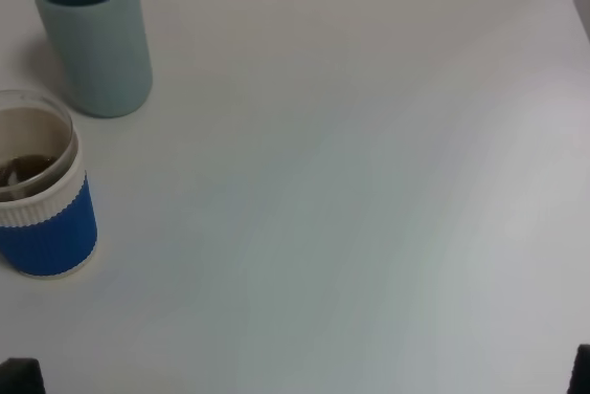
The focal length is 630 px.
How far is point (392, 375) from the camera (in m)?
0.357
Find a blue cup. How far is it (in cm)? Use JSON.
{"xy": [27, 200], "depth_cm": 31.5}
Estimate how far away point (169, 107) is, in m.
0.485
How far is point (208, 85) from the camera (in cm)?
50.3
